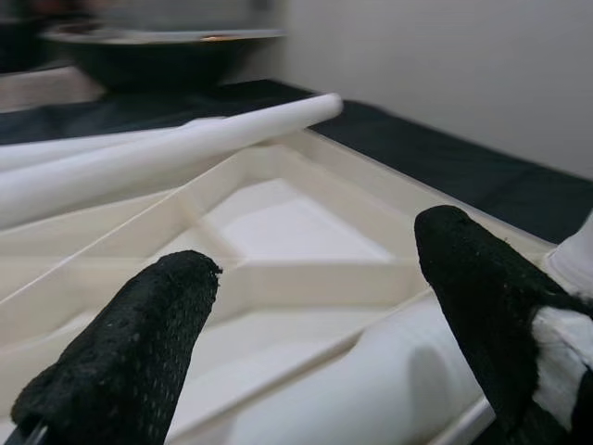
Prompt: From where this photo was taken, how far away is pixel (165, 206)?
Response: 250 mm

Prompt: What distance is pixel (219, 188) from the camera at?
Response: 306 mm

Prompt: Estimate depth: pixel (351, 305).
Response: 211 mm

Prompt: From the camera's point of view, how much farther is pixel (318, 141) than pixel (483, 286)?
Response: 287 mm

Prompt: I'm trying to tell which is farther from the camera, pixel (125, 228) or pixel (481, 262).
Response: Pixel (125, 228)

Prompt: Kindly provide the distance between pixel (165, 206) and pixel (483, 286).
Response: 219 mm

